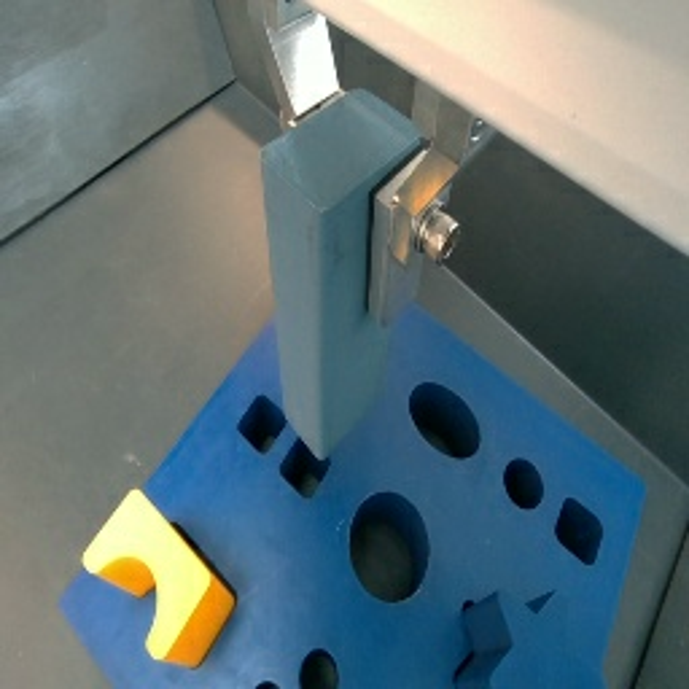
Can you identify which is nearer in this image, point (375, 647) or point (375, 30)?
point (375, 30)

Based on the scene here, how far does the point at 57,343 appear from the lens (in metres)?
0.326

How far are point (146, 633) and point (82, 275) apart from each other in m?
0.244

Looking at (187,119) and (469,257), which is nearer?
(469,257)

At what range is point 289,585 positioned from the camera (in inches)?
8.44

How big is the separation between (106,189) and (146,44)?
0.396 ft

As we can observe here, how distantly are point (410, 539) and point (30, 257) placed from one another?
358 millimetres

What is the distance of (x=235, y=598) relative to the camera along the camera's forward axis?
207mm

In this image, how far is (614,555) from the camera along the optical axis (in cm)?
22.4

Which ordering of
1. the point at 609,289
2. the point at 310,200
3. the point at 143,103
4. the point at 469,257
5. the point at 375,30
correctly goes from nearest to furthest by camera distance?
1. the point at 375,30
2. the point at 310,200
3. the point at 609,289
4. the point at 469,257
5. the point at 143,103

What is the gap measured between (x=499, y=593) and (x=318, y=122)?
151 millimetres

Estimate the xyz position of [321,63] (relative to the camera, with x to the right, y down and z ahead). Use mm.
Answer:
(-5, -64, 127)

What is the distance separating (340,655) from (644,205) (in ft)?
0.641

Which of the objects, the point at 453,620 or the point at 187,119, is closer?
the point at 453,620

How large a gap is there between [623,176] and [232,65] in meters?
0.477

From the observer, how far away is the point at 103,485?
11.12 inches

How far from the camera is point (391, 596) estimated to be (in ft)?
0.849

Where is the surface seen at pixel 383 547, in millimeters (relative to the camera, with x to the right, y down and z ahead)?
(30, 99, 271)

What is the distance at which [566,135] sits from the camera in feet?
0.216

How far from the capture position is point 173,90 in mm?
430

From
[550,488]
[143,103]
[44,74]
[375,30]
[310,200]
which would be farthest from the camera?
[143,103]

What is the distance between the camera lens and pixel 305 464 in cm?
27.5

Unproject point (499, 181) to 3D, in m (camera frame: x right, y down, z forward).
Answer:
(0.120, -0.091, 0.310)
